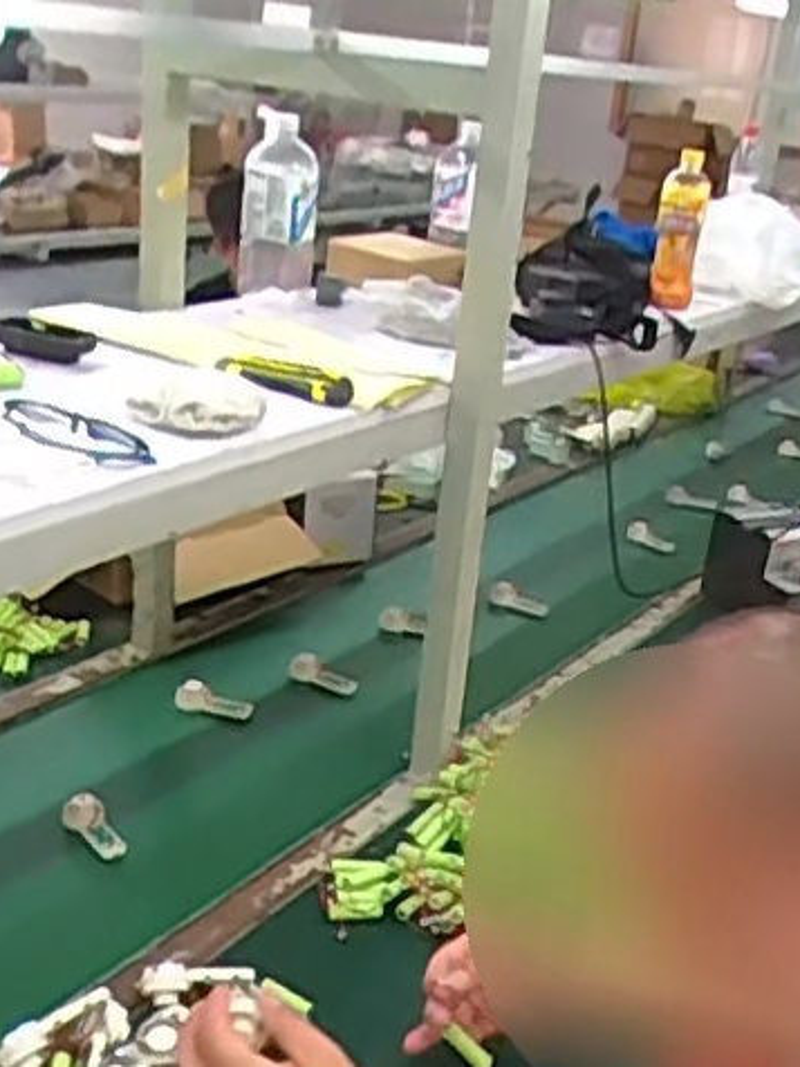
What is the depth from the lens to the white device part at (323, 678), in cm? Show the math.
Edges: (289, 663), (358, 686)
Physical size across the line of sight: about 9.3 cm
Size in the image = sqrt((358 - 289)^2 + (686 - 663)^2) = 73 px
Focal length: about 1290 px
Distance from the camera = focal length * physical size / size in the image = 1290 * 9.3 / 73 = 164.3 cm
